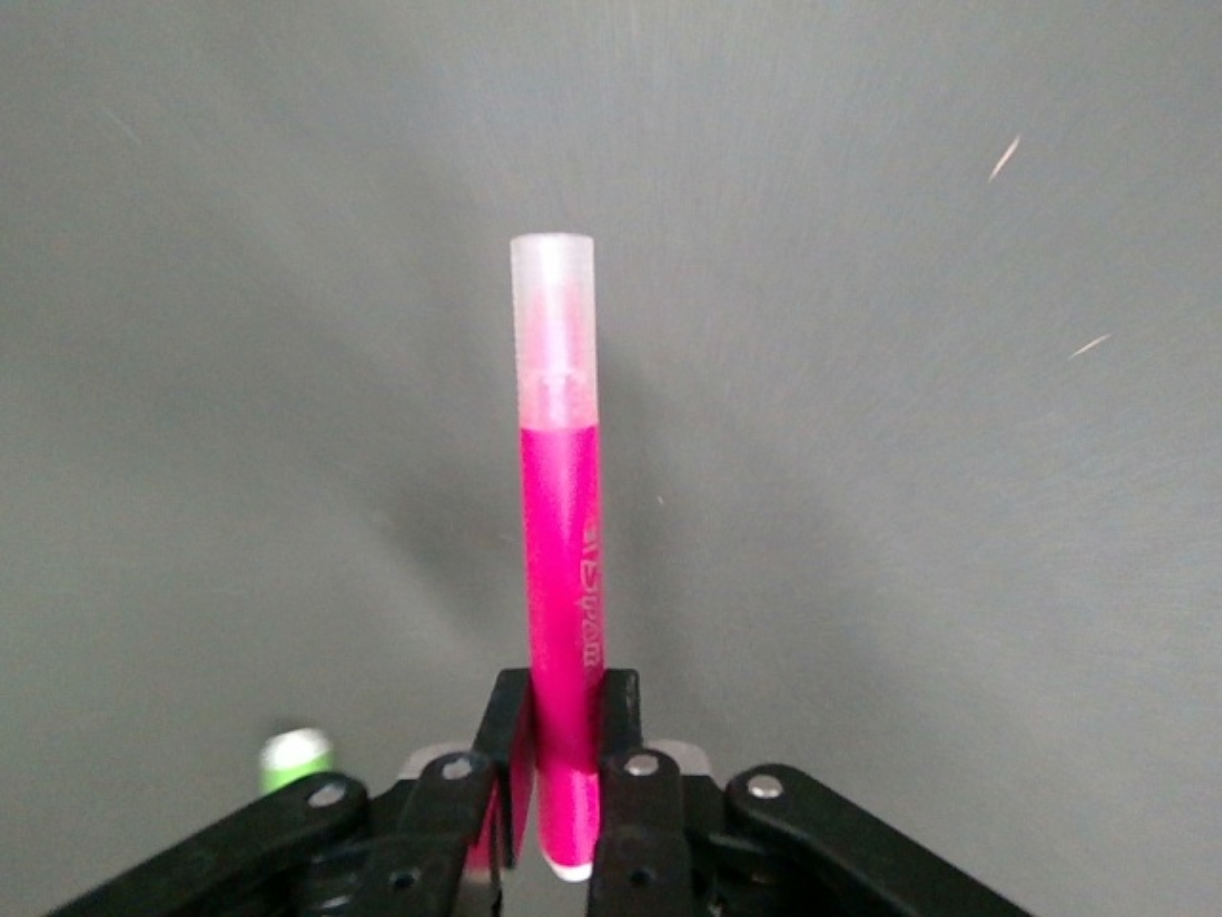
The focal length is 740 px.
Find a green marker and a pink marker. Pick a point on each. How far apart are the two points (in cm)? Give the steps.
Green marker: at (298, 753), depth ≈ 23.8 cm
Pink marker: at (554, 266), depth ≈ 12.9 cm
Gap in the image plane ≈ 15.8 cm
Depth gap = 23.8 - 12.9 = 10.9 cm
Total distance = √(gap in the image plane² + depth gap²) = √(15.8² + 10.9²) = 19.2 cm
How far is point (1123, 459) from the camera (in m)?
0.200
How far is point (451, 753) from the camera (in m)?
0.124
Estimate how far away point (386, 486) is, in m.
0.228
